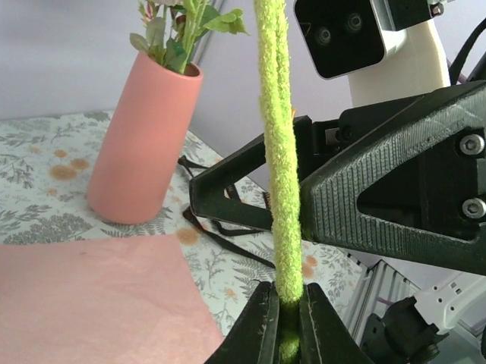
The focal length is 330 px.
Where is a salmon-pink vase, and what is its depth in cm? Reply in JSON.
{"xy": [134, 170], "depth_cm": 48.6}
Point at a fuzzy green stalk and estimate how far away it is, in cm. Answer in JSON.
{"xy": [274, 42], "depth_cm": 7.2}
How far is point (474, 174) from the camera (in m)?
0.109
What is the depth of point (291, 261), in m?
0.080
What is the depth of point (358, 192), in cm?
8.8
